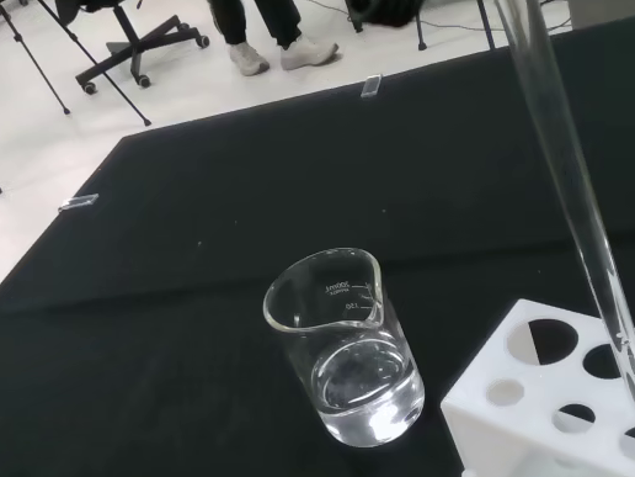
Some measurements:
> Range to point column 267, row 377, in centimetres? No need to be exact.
51
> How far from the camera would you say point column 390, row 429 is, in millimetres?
427
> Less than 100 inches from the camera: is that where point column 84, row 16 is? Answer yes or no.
No.
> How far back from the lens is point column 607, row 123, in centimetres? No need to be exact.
61
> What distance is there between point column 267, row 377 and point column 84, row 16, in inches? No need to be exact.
194
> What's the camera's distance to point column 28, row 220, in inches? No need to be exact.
112
